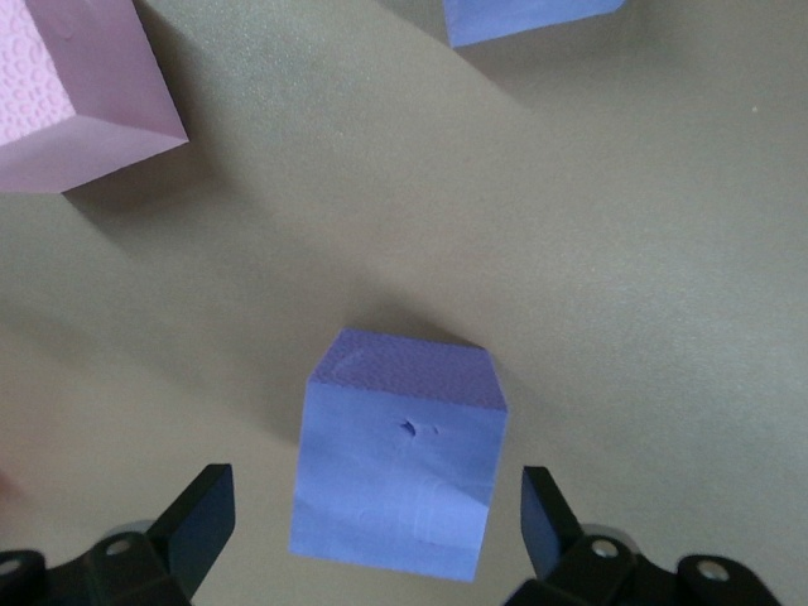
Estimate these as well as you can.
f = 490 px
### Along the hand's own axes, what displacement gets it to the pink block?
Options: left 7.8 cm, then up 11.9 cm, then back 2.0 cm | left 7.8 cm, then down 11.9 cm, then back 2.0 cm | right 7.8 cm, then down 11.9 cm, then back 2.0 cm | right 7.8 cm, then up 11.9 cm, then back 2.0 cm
left 7.8 cm, then up 11.9 cm, then back 2.0 cm

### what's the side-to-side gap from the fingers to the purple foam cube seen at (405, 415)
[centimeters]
Right 1.0 cm

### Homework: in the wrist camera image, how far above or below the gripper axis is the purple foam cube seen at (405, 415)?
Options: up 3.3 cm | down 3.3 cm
up 3.3 cm

